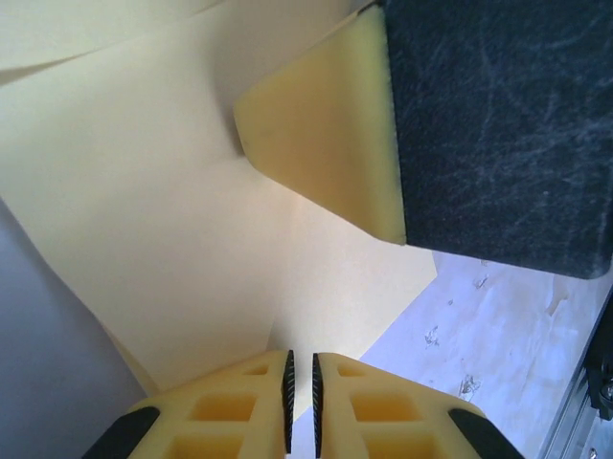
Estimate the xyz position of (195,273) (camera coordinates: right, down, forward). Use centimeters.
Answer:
(-2.2, 0.9, 8.0)

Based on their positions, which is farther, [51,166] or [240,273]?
[240,273]

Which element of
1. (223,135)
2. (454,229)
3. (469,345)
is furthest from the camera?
(469,345)

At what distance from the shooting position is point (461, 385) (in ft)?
0.506

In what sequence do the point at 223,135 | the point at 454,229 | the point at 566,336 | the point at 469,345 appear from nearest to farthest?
the point at 454,229
the point at 223,135
the point at 469,345
the point at 566,336

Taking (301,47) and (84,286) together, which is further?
(301,47)

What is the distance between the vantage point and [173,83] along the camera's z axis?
74mm

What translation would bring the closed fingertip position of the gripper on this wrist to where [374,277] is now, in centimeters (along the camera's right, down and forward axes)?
(2.2, -2.0, 2.2)

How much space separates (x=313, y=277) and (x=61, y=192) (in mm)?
60

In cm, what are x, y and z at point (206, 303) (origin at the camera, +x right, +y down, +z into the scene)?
(-2.0, 1.5, 8.2)

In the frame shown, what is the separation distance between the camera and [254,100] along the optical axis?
7.0 centimetres

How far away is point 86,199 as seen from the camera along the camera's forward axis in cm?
6.6

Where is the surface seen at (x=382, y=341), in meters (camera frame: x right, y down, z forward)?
(0.026, 0.035, 0.120)

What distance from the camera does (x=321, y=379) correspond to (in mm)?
78

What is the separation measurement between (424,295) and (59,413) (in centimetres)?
11.0

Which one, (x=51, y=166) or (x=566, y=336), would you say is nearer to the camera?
(x=51, y=166)

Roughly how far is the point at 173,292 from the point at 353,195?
0.042m

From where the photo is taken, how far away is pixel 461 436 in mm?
56

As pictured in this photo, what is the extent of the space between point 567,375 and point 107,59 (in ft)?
0.977

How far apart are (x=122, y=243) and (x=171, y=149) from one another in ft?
0.068

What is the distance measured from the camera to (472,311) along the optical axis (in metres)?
0.156

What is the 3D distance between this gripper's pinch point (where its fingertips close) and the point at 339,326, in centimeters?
1.9

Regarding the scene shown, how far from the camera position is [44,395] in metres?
0.064

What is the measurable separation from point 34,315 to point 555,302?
24.8 cm

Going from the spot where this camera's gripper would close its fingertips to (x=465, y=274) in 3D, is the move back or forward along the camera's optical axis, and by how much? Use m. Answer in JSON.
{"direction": "forward", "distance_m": 0.056}

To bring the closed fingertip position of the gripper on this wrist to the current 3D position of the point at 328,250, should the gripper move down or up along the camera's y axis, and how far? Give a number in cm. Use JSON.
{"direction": "up", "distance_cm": 3.0}

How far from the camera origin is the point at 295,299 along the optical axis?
9.7 cm
